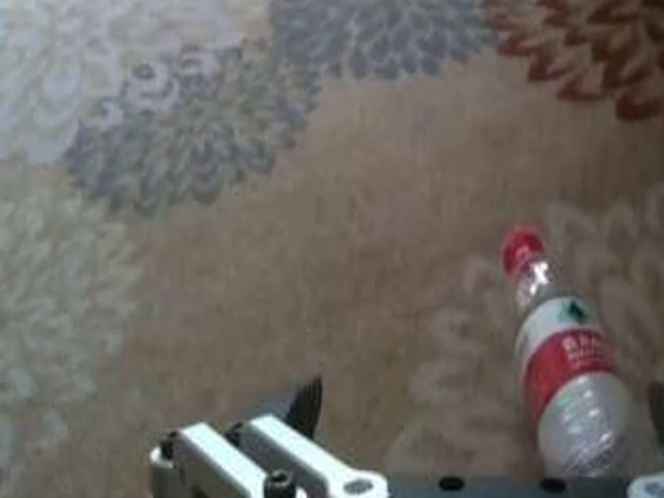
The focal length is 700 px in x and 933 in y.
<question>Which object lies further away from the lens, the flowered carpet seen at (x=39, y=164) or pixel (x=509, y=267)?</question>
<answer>flowered carpet seen at (x=39, y=164)</answer>
